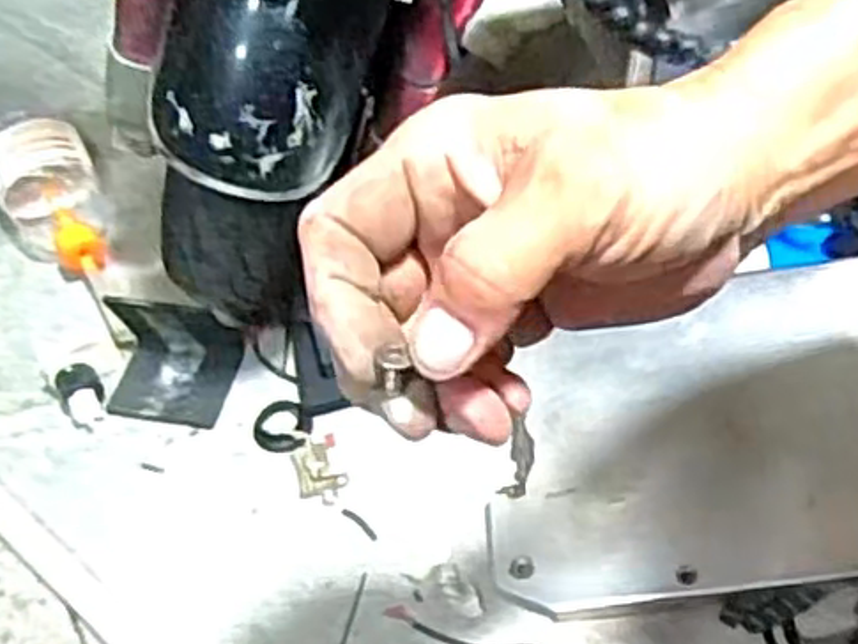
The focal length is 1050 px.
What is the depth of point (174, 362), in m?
0.700
